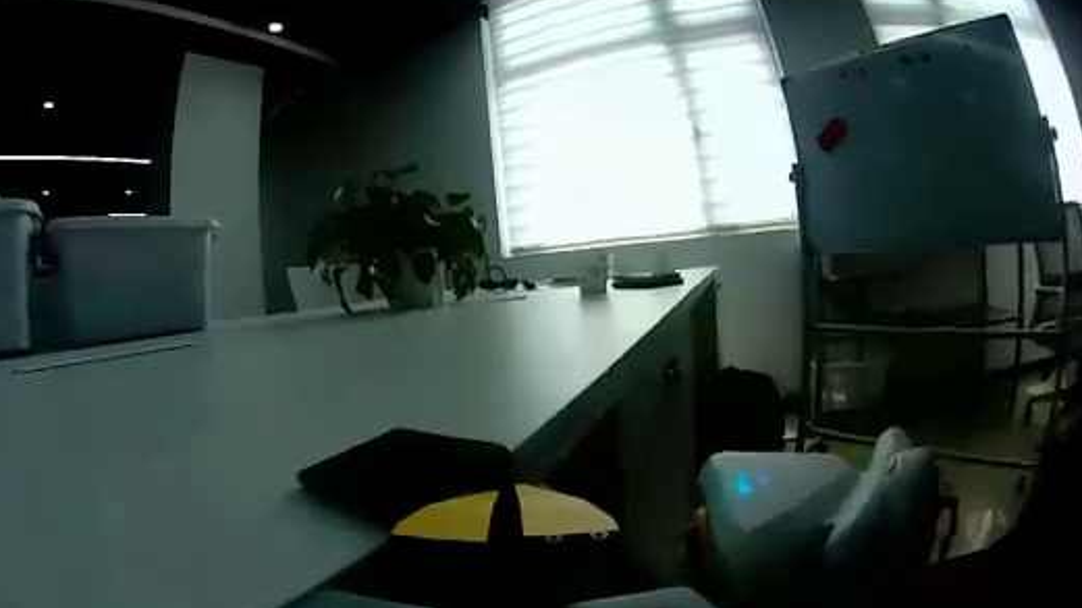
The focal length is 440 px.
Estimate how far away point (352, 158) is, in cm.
327.6
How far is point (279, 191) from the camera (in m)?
3.82
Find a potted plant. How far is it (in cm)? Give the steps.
Location: (403, 239)
Opposite edges: (310, 243), (482, 230)
Size in the image = sqrt((482 - 310)**2 + (243 - 230)**2) = 172 px
Actual size ~ 39.1 cm
Distance from the camera = focal length * actual size / size in the image = 440 * 39.1 / 172 = 100.0 cm
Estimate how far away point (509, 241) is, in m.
2.61
